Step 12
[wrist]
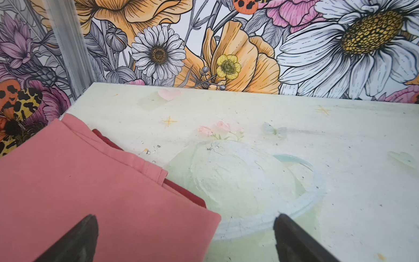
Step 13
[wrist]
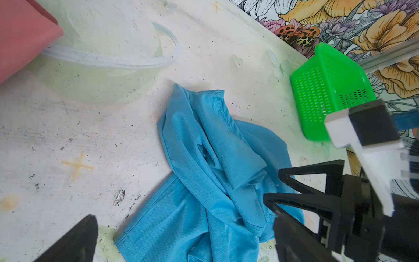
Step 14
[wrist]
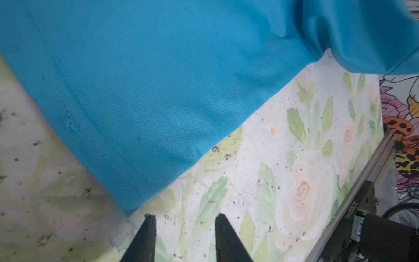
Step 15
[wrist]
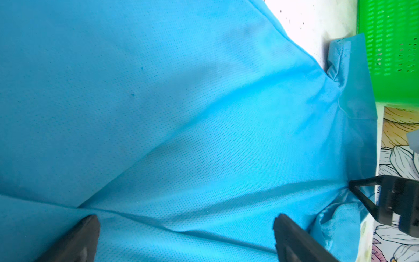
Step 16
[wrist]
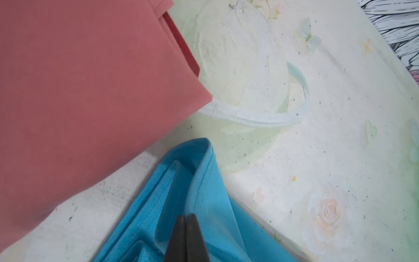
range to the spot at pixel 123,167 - 151 millimeters
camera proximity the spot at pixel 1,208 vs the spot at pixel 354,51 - the spot at pixel 1,208
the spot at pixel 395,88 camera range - 392 millimeters
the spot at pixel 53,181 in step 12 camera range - 160 millimeters
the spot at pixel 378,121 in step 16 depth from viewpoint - 360 millimeters
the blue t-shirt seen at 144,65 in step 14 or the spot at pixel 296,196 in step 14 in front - the blue t-shirt seen at 144,65 in step 14
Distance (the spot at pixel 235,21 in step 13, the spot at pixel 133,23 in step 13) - 283 millimeters
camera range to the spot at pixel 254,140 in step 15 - 170 millimeters
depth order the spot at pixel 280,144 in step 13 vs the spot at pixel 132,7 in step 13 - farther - the spot at pixel 280,144 in step 13
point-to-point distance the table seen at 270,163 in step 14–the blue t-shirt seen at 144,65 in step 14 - 153 millimeters
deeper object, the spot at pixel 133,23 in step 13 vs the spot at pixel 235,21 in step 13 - the spot at pixel 235,21 in step 13
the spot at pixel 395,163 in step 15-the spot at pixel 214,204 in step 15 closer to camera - the spot at pixel 214,204 in step 15
